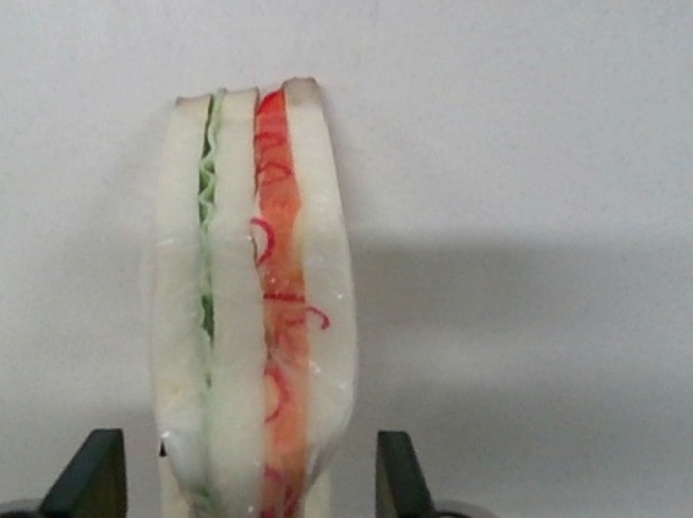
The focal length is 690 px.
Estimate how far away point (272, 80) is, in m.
0.22
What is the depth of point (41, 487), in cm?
24.0
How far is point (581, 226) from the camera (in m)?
0.23
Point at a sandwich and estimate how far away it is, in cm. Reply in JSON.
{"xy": [251, 344], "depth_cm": 15.1}
